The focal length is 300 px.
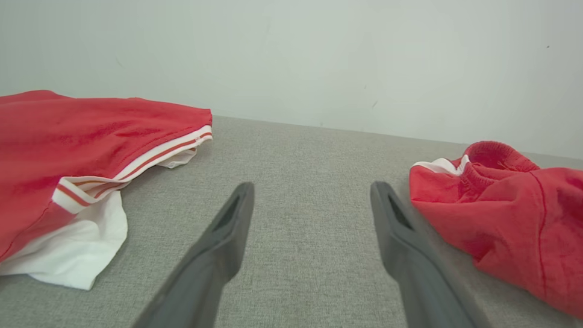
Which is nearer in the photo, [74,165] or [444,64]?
[74,165]

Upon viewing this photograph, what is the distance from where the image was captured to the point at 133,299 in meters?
0.182

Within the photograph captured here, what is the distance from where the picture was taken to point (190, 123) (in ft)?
1.043

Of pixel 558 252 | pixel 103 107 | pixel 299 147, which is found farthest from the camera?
pixel 299 147

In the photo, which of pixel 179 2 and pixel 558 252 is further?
pixel 179 2

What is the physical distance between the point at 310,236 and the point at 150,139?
18.0 centimetres

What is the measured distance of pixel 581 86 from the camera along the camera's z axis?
647 mm

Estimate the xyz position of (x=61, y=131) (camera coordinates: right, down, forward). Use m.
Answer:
(-0.206, -0.029, 0.267)

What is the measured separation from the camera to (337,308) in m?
0.186

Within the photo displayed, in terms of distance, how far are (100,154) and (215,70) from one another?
1.469ft

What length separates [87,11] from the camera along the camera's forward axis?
61.3cm

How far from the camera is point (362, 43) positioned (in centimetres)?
62.8

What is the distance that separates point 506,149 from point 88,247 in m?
0.382

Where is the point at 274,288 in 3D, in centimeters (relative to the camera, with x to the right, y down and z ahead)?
(-1.2, 8.5, 19.4)

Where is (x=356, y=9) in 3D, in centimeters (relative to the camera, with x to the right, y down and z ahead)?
(13.3, -31.2, 60.1)

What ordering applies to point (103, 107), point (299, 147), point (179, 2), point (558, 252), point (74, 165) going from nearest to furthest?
1. point (558, 252)
2. point (74, 165)
3. point (103, 107)
4. point (299, 147)
5. point (179, 2)

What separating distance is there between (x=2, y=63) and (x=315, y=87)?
69.6cm

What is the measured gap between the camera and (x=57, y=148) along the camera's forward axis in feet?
0.851

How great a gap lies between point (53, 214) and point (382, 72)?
0.629 metres

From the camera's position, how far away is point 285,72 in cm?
65.7

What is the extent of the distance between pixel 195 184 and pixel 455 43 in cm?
62.6

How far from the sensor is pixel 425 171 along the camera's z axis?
0.961 feet

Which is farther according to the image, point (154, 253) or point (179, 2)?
point (179, 2)
